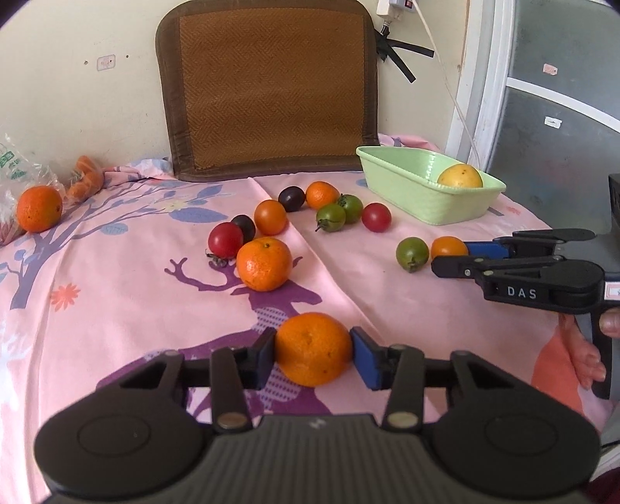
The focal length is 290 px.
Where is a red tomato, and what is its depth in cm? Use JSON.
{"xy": [375, 216], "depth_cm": 27.3}
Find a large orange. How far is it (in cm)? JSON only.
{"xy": [313, 343], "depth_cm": 13.6}
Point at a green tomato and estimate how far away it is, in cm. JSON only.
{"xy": [330, 217], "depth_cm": 26.4}
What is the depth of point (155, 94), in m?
0.356
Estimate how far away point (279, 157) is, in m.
0.446
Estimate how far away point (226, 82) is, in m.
0.385
